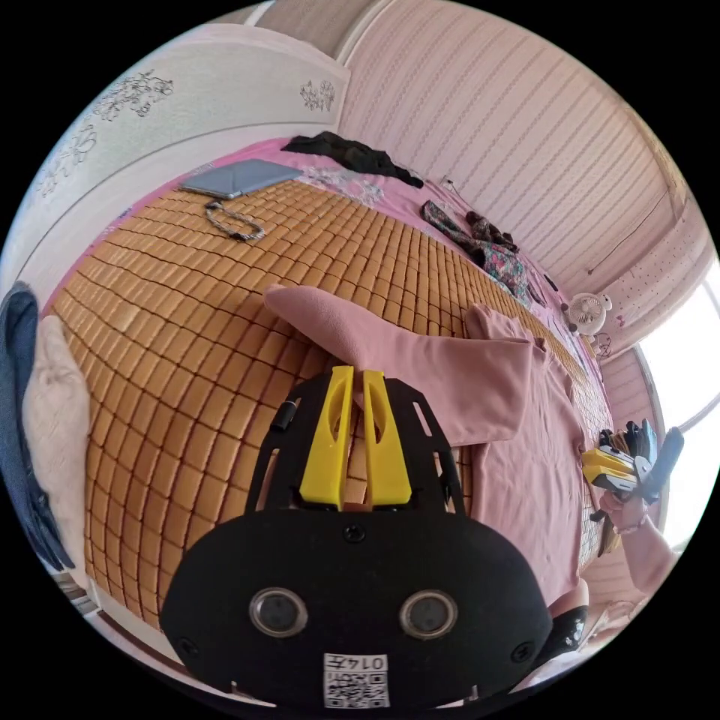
**Question:** Is the camera closer to the surface at (183, 415) than to the surface at (322, 283)?
**Answer:** Yes

**Question:** Is the camera closer to the surface at (358, 445) than to the surface at (264, 285)?
**Answer:** Yes

**Question:** Is the camera closer to the surface at (511, 216) than to the surface at (360, 269)?
**Answer:** No

**Question:** What's the range from the camera to the surface at (498, 213), in cm? Round it. Say it as you would aloud.
**Answer:** One hundred twenty-one centimetres

**Question:** What is the distance between the surface at (322, 283) and the surface at (183, 415), measured point to point, in cm? Round it. Say it as you would aloud.
**Answer:** Twenty-five centimetres

**Question:** dist the surface at (360, 269) to the surface at (358, 445), in cm? Round it. Say it as you would aloud.
**Answer:** Twenty-eight centimetres

**Question:** Q: distance between the surface at (264, 285) and the surface at (498, 213), in cm? Round it. Say it as you would aloud.
**Answer:** One hundred ninety-one centimetres

